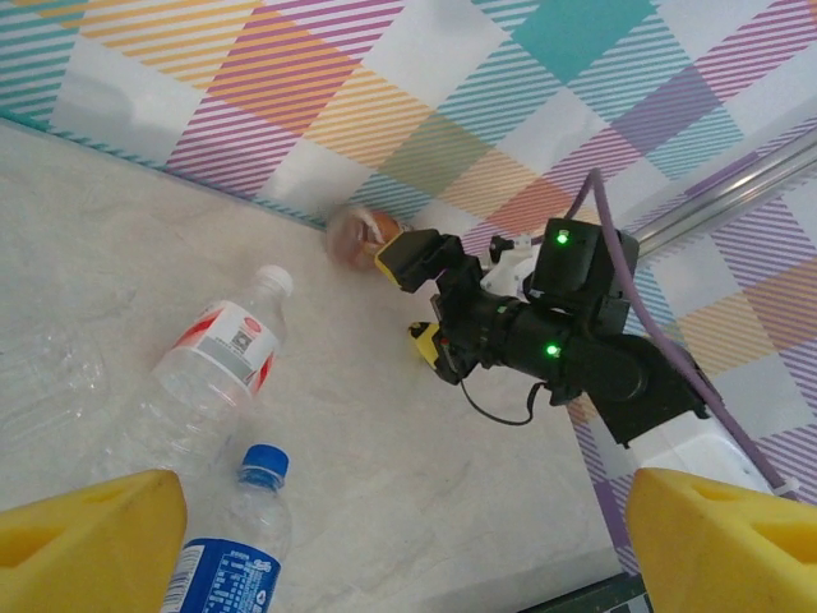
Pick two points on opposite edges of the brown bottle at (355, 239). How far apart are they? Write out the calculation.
Physical span: about 7.0 cm
Edge pixels: (338, 265), (376, 211)
Span in the image = sqrt((376 - 338)^2 + (265 - 211)^2) = 66 px
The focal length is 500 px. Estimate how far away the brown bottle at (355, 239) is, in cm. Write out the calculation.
Depth = focal length * physical span / span in the image = 500 * 7.0 / 66 = 53.0 cm
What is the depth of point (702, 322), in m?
0.67
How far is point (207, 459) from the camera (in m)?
0.34
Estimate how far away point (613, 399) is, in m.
0.33
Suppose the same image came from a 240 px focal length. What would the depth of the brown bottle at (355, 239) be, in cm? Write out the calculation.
Depth = focal length * physical span / span in the image = 240 * 7.0 / 66 = 25.5 cm
